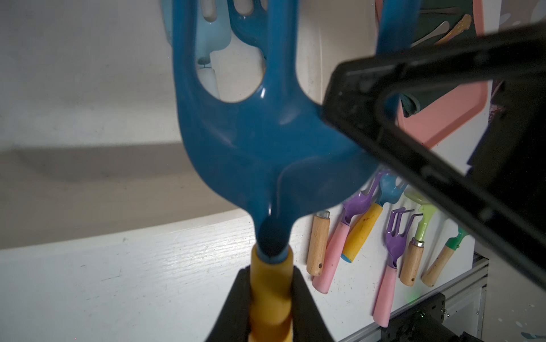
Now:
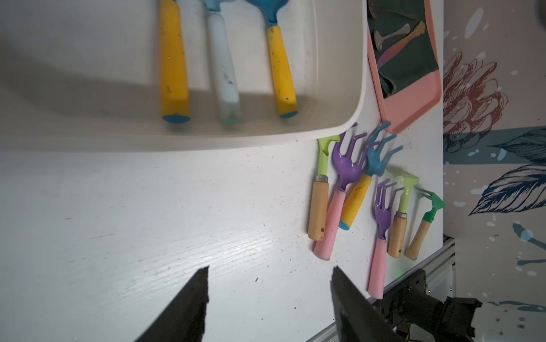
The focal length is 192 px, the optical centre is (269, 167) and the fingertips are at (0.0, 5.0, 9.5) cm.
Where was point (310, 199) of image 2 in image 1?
[310, 233]
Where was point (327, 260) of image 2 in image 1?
[325, 293]
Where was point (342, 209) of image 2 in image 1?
[344, 243]
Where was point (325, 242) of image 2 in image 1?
[323, 277]
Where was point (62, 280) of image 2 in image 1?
[81, 313]
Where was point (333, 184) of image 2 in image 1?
[337, 215]
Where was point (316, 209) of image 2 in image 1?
[315, 245]
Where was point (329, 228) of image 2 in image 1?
[329, 262]
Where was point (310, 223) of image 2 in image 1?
[309, 256]
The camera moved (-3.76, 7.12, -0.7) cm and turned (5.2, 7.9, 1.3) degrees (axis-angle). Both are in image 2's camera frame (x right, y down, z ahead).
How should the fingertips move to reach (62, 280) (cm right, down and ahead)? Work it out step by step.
In image 1: (81, 313)
Lens distortion: small
With the camera's turn undone = (81, 313) rotated by (-5.2, -7.9, -1.3) degrees = (3, 379)
Parallax in y = 379 − 280 = 99 px
Pixels from centre = 379 − 167 = 212 px
Depth = (focal length × move down − pixels from centre × move ahead) / parallax = (192 × 7.12 − 212 × (-0.7)) / 99 = (1367.04 − (-148.4)) / 99 = 1515.44 / 99 = 15.3 cm
Right of the camera ≈ -16.6 cm
Down from the camera ≈ 8.4 cm
Offset = (right, down, depth) − fingertips = (-16.6, 8.4, 15.3) − (0.0, 5.0, 9.5) = (-16.6, 3.4, 5.8) cm
Between the fingers? no
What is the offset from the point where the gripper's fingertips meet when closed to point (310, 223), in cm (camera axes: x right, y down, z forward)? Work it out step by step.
In image 1: (309, 256)
Lens distortion: small
With the camera's turn undone = (309, 256) rotated by (-5.2, -7.9, -1.3) degrees = (285, 275)
Parallax in y = 275 − 223 = 52 px
Pixels from centre = 275 − 167 = 108 px
Depth = (focal length × move down − pixels from centre × move ahead) / parallax = (192 × 7.12 − 108 × (-0.7)) / 52 = (1367.04 − (-75.6)) / 52 = 1442.64 / 52 = 27.7 cm
Right of the camera ≈ 5.9 cm
Down from the camera ≈ 7.5 cm
Offset = (right, down, depth) − fingertips = (5.9, 7.5, 27.7) − (0.0, 5.0, 9.5) = (5.9, 2.5, 18.2) cm
Between the fingers? no
